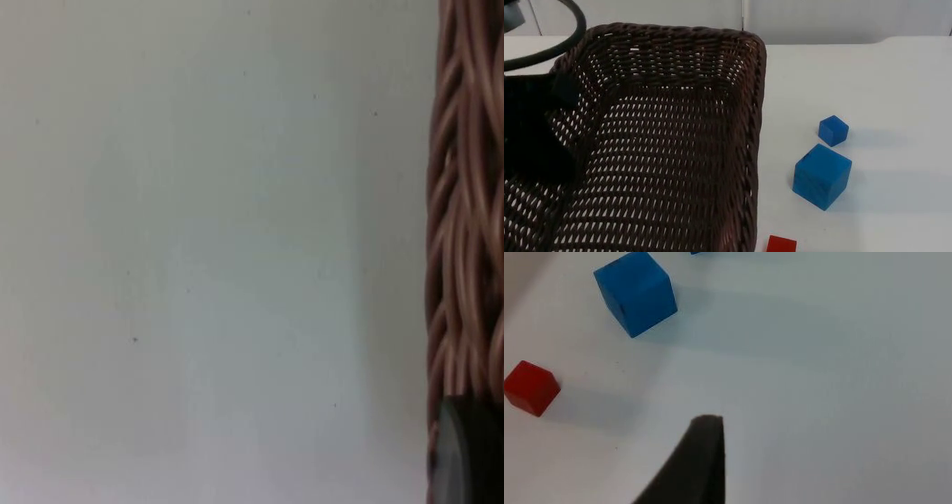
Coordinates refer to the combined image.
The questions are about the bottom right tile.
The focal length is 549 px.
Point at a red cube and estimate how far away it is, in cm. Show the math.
Position in the image: (529, 388)
Edges: (511, 372), (551, 403)
Span in the image = sqrt((551 - 511)**2 + (403 - 372)**2) = 51 px
Real span ~ 4.0 cm
Distance from the camera = focal length * real span / span in the image = 549 * 4.0 / 51 = 43.1 cm
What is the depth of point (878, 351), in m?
0.47
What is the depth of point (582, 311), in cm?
52.1
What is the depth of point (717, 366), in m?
0.47
